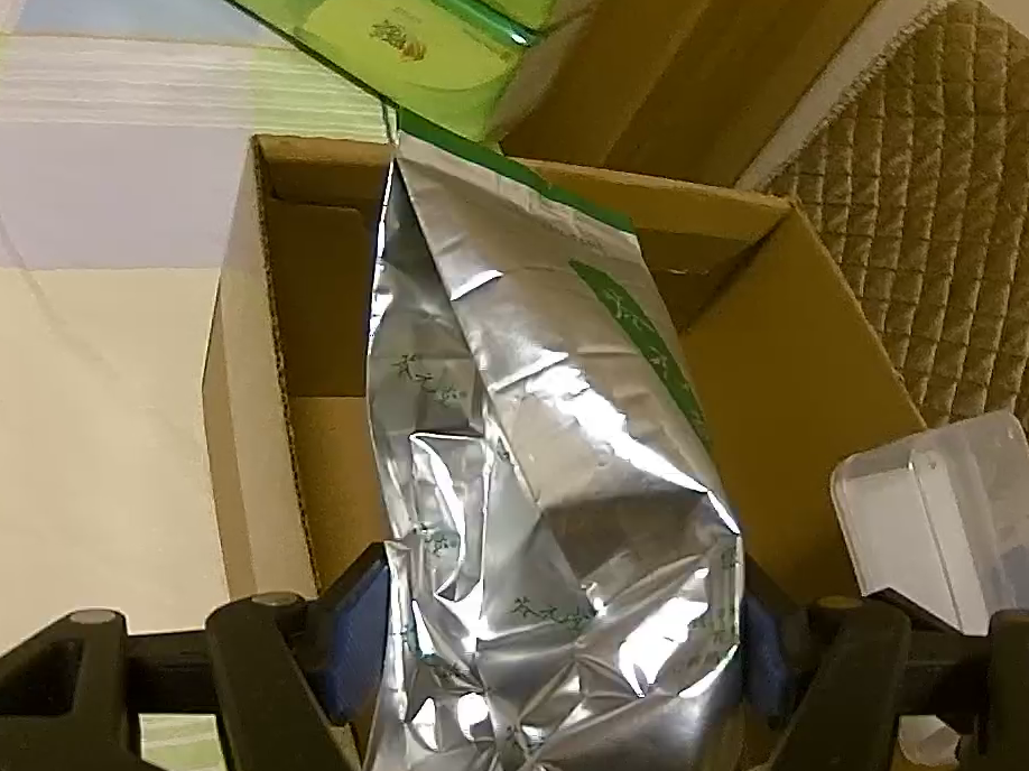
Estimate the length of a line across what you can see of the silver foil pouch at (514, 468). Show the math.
Actual size ≈ 5.9 cm
Edge pixels: (377, 468), (714, 469)
Size in pixels = √((714 - 377)² + (469 - 468)²) = 337 px
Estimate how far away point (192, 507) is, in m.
0.28
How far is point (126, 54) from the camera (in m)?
0.38
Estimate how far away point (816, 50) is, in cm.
80.6
